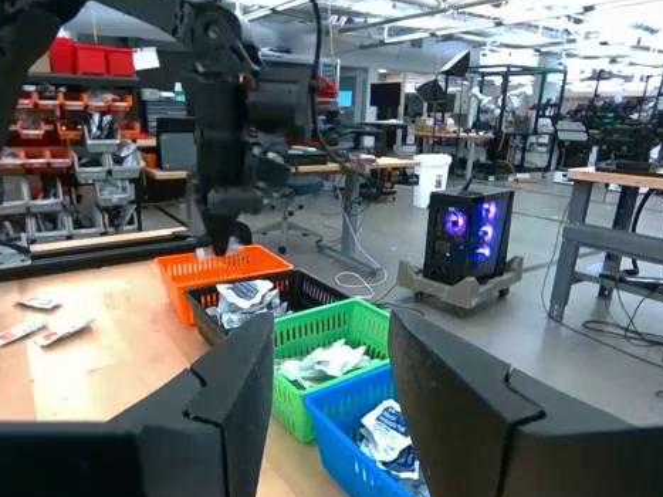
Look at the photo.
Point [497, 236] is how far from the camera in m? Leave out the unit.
2.50
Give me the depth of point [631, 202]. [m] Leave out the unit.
2.58
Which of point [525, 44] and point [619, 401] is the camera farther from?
point [525, 44]
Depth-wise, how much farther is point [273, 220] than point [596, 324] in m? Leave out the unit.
1.08
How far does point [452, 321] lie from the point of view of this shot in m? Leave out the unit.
2.31
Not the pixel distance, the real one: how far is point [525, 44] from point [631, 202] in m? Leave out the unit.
3.00
